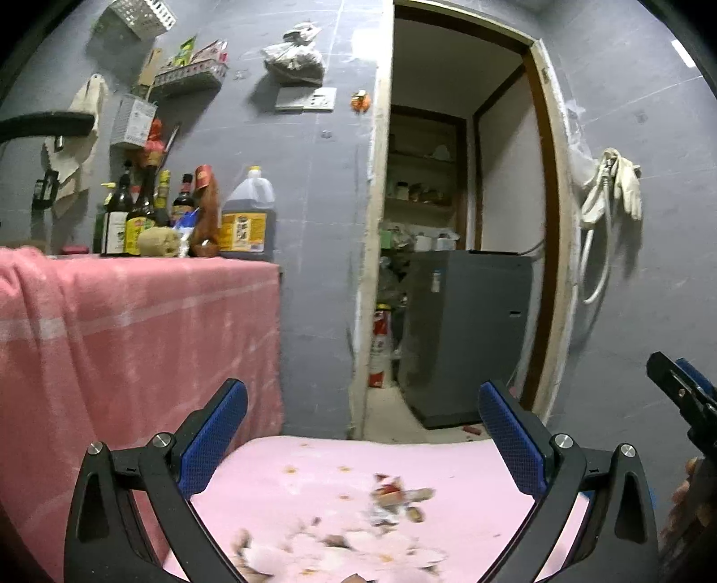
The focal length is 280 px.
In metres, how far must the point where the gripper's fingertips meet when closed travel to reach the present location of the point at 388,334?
1.576

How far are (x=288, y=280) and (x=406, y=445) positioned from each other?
1.622 ft

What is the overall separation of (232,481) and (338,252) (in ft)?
1.889

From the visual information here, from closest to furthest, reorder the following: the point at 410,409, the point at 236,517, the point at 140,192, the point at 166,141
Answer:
the point at 236,517
the point at 140,192
the point at 166,141
the point at 410,409

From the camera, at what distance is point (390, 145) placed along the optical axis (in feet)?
6.177

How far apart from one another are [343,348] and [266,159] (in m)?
0.561

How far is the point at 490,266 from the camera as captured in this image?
1.110 meters

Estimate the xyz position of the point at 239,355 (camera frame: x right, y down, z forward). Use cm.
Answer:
(-18.7, 8.3, 39.1)

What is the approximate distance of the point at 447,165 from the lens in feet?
6.296

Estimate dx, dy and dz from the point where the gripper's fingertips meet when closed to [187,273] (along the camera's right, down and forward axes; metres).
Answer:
(-0.170, -0.063, 0.100)

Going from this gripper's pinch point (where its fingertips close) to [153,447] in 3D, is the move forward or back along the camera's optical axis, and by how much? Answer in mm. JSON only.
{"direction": "back", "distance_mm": 75}

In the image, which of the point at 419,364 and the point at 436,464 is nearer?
the point at 436,464

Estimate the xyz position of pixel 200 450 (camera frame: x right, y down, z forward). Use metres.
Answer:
(-0.049, 0.045, 0.064)

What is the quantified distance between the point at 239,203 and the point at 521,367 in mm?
1344

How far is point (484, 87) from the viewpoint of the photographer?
4.373 feet

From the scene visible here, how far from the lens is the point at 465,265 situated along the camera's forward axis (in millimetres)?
1091

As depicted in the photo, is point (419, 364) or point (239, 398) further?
point (419, 364)

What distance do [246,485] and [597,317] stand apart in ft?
3.596

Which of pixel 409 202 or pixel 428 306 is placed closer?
pixel 428 306

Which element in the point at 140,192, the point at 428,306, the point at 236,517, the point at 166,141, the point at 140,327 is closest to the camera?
the point at 140,327

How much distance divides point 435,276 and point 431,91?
1.491 metres

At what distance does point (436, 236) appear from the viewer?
1997mm

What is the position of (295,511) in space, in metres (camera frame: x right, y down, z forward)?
(-0.067, 0.213, 0.216)

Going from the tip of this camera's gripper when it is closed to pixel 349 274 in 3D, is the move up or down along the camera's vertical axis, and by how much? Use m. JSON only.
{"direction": "up", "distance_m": 0.106}

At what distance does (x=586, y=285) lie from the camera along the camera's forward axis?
2.433ft

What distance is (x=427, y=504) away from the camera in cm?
24.3

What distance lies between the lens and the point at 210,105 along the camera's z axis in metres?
0.604
